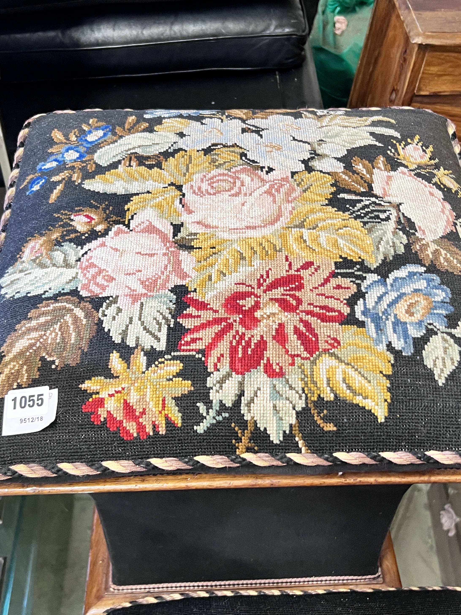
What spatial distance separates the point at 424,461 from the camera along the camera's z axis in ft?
1.58

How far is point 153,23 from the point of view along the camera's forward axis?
105cm

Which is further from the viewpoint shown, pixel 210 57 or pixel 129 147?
pixel 210 57

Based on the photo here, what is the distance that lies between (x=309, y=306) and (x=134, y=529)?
38 centimetres

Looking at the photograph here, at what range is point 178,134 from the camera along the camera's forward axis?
2.19ft

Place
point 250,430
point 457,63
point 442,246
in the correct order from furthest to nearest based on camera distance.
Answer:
point 457,63, point 442,246, point 250,430

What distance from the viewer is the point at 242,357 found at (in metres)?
0.49

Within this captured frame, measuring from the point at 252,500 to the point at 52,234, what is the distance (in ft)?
1.30

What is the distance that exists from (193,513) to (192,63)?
0.87m

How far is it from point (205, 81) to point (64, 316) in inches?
29.9

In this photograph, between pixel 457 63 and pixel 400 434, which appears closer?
pixel 400 434

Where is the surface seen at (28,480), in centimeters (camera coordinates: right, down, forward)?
(-19, 16, 48)

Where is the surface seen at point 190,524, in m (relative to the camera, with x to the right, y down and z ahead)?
(-0.05, 0.28, 0.67)

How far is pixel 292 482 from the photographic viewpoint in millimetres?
493

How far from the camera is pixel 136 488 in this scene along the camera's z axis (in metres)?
0.48

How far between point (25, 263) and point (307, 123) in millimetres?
396

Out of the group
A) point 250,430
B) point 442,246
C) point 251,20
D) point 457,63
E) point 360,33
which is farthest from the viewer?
point 360,33

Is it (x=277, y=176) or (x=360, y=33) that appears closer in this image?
(x=277, y=176)

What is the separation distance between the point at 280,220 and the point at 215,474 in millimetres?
280

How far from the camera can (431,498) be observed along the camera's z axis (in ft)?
3.05

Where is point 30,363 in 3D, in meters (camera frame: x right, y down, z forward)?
(-0.19, 0.05, 0.50)

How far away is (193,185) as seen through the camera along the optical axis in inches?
24.1

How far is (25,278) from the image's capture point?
1.80 feet
